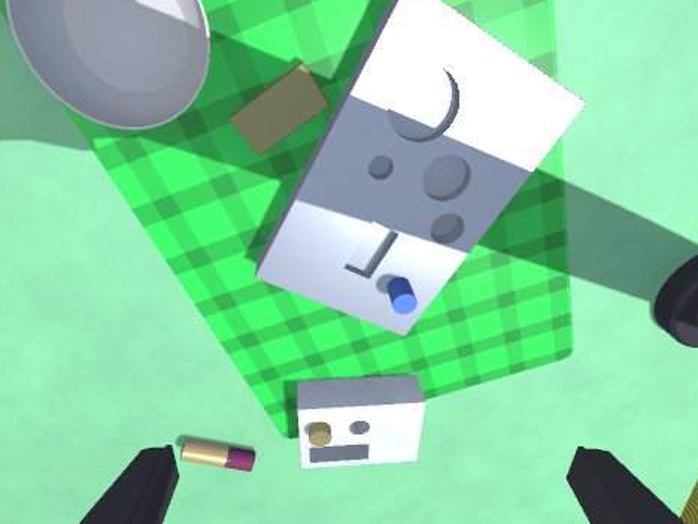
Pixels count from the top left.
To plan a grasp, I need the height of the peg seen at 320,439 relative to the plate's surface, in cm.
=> 1.0
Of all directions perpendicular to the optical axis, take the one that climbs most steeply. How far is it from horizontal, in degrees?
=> 31
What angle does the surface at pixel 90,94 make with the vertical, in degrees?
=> 40
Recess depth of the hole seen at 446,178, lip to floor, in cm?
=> 0.8
